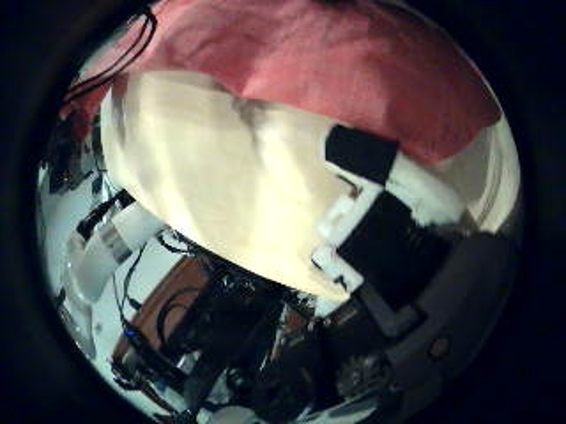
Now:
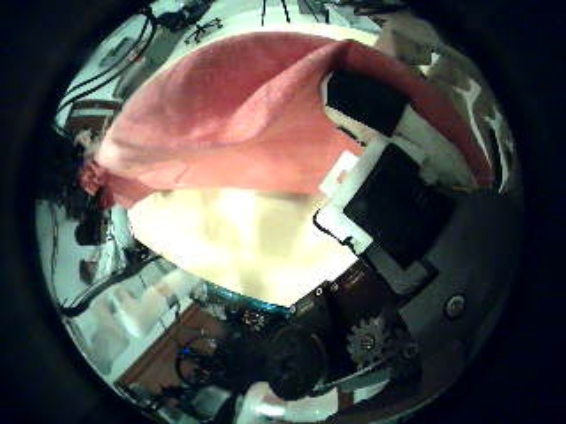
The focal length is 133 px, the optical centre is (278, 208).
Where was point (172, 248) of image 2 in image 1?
[123, 170]
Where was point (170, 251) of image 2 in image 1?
[124, 177]
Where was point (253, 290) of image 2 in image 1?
[224, 244]
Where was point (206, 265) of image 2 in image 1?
[148, 188]
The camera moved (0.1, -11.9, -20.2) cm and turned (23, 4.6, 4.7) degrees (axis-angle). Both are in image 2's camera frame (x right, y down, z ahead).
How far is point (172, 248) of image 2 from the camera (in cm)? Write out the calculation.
In image 1: (123, 170)
Lens distortion: too large to triangulate
Depth ≈ 35.3 cm
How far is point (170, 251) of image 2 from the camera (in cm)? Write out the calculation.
In image 1: (124, 177)
Lens distortion: too large to triangulate
Depth ≈ 36.0 cm
